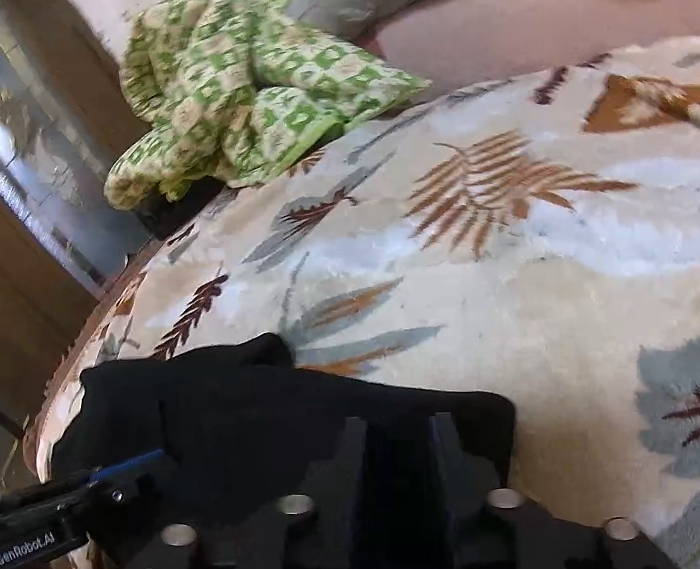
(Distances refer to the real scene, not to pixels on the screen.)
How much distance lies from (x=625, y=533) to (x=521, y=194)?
19.3cm

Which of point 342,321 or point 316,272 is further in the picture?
point 316,272

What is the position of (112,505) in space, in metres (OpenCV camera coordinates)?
(-0.118, 0.100, 0.140)

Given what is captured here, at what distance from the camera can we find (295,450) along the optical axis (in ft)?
0.47

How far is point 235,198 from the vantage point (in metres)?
0.62

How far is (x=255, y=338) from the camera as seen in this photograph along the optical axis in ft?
0.71

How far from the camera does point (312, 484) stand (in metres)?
0.08

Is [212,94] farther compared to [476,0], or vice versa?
[212,94]

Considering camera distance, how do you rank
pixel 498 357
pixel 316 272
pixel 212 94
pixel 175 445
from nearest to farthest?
pixel 498 357 < pixel 175 445 < pixel 316 272 < pixel 212 94

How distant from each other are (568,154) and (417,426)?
206 millimetres

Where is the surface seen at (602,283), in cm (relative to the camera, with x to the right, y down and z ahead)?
(10.3, -0.3, 13.7)

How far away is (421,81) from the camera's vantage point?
0.47 metres

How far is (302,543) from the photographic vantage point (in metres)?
0.06

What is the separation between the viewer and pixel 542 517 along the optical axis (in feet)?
0.20

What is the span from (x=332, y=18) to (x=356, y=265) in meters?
0.49

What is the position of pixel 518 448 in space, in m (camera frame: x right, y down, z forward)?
(0.056, 0.054, 0.114)

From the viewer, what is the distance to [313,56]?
51.6 cm

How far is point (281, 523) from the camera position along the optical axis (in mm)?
67

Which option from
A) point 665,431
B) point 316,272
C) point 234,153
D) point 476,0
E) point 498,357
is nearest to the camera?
point 665,431

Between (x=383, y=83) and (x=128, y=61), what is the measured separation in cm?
50.5

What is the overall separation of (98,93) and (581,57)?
1.37 meters

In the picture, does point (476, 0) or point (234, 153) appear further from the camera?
point (234, 153)
